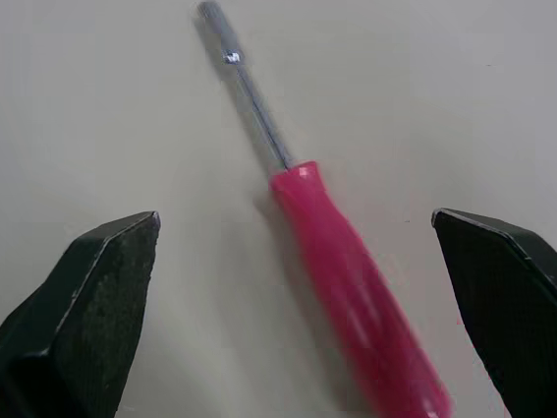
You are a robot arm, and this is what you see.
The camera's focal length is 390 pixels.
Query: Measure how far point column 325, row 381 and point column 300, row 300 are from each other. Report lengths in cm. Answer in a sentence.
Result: The Euclidean distance from point column 325, row 381 to point column 300, row 300 measures 2.4cm.
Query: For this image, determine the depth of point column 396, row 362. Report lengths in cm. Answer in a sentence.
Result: From the viewpoint of this photo, point column 396, row 362 is 9.9cm away.
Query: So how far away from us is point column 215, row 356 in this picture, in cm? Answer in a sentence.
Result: Point column 215, row 356 has a depth from the camera of 11.1cm.
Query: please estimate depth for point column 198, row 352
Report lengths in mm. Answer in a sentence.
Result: The depth of point column 198, row 352 is 111mm.
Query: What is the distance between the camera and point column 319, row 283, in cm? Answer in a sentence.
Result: Point column 319, row 283 sits 11.1cm from the camera.
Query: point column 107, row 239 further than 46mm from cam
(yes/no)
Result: yes
